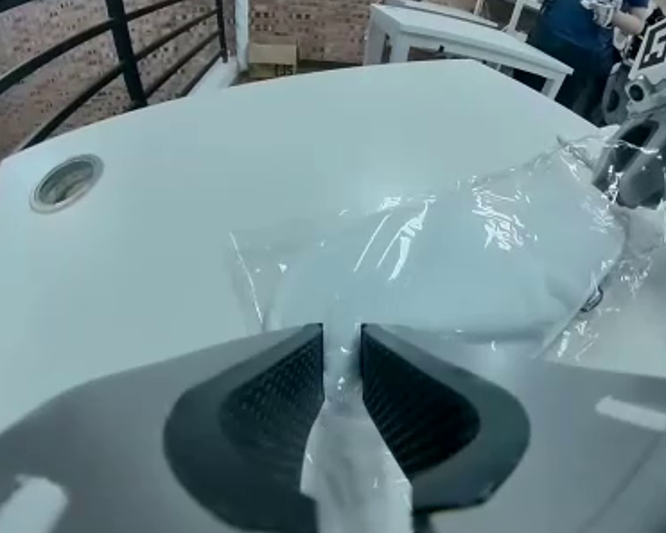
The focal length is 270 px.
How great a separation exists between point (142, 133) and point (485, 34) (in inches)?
49.49

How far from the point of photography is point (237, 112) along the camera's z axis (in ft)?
0.739

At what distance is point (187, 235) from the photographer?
150 mm

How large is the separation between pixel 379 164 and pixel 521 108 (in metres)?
0.315

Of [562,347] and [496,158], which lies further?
[496,158]

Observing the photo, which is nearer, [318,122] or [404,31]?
[318,122]

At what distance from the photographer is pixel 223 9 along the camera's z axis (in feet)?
4.798

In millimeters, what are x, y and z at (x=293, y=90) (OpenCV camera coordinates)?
(-46, -194, 258)

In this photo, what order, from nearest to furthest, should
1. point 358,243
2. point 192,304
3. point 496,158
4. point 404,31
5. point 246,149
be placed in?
point 192,304 < point 358,243 < point 246,149 < point 496,158 < point 404,31

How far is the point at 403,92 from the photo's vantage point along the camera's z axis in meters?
0.285

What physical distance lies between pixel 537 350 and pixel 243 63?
100.24 inches

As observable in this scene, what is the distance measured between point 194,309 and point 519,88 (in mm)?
592

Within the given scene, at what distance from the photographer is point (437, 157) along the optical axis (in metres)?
0.216

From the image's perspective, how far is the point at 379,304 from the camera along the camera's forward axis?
0.143m

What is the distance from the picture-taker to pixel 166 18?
4.751 ft

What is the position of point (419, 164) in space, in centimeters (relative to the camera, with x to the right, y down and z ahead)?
(7.3, -8.4, 20.9)

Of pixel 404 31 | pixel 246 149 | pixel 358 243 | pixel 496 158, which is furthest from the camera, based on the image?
pixel 404 31

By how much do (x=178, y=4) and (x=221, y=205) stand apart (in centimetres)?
266.2

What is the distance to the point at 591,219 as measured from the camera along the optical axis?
19.2 centimetres

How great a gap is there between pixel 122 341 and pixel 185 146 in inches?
6.11

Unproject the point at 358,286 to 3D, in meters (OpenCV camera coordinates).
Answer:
(0.013, 0.011, 0.147)

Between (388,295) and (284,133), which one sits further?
(284,133)

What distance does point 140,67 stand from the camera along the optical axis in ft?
5.770
